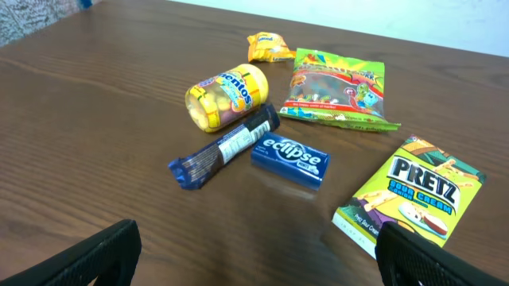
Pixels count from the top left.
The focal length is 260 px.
Q1. Would the gripper still be short of the pretzel-stick box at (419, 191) after advancing 7.8 inches in the direction it points? (yes/no)
A1. No.

Q2. How far do I shift left or right to line up with the pretzel-stick box? A rough figure will do.
A2. Right: 6 inches.

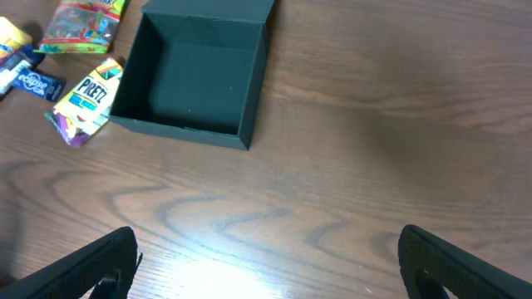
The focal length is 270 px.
Q3. Would the gripper still be short of the box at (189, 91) after advancing 6 inches in the direction it points? (yes/no)
A3. Yes.

Q4. How far do I shift left or right to line up with the box? A rough figure will do.
A4. Left: 5 inches.

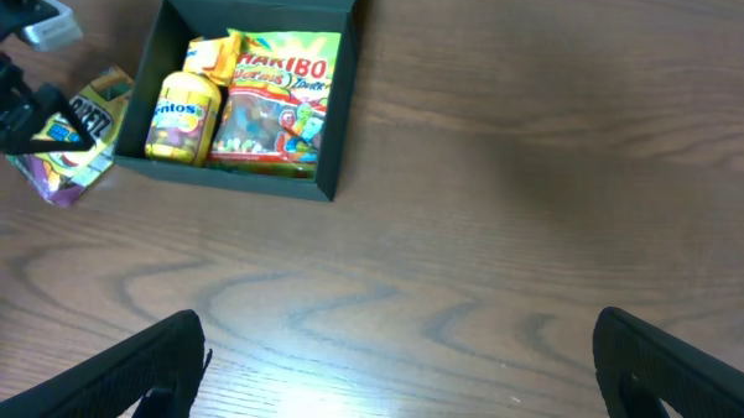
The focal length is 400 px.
Q5. Would the gripper still be short of the box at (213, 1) after advancing 20 inches in the direction it points? (yes/no)
A5. No.

Q6. How far do I shift left or right to line up with the box? A rough figure will do.
A6. Left: 7 inches.

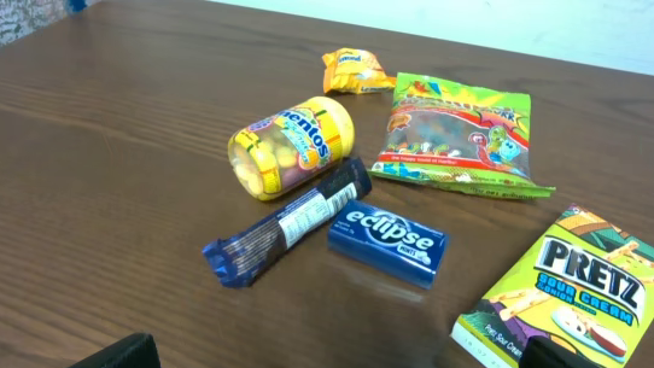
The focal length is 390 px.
Q7. Would the gripper still be short of the pretzel-stick box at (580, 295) after advancing 2.6 inches in the direction it points? (yes/no)
A7. Yes.

Q8. How far do I shift left or right to line up with the pretzel-stick box? A rough figure will do.
A8. Right: 6 inches.

